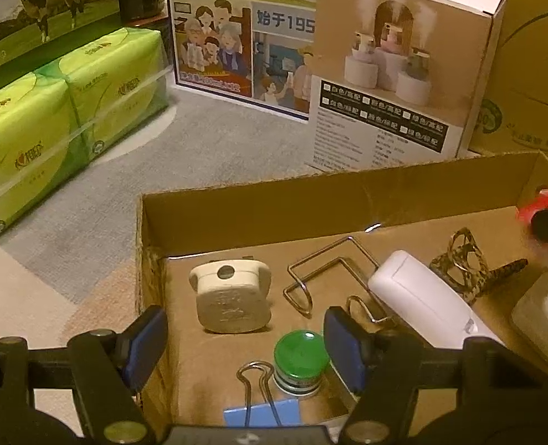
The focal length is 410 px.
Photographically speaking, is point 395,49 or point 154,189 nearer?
point 395,49

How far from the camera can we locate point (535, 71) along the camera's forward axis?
0.325 m

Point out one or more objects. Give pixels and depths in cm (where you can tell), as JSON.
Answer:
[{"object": "white product box", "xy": [403, 73], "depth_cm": 27.3}, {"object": "cream plug adapter", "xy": [231, 300], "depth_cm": 22.7}, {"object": "blue binder clip", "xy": [261, 405], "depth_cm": 20.1}, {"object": "green-capped bottle", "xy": [300, 361], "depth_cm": 20.9}, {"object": "wire clip", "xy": [339, 260]}, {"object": "shallow cardboard tray", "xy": [259, 217], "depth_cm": 28.5}]

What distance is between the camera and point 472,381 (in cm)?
7.6

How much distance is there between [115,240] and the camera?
1.008 feet

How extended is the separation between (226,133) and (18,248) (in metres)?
0.234

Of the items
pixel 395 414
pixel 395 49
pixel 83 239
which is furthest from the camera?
pixel 83 239

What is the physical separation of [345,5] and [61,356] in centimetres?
28.0

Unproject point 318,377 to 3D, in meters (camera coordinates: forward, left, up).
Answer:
(0.208, -0.025, -0.082)

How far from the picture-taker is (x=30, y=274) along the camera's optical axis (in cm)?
27.7

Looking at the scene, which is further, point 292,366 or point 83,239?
point 83,239

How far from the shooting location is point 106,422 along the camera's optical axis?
0.061 meters

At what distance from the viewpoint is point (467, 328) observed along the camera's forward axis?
220mm

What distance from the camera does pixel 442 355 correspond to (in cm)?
9.0

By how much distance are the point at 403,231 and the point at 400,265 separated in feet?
0.295

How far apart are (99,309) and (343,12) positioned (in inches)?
10.71

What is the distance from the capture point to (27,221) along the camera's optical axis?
12.48 inches

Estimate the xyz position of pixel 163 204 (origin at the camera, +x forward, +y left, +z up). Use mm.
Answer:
(258, 71, 12)
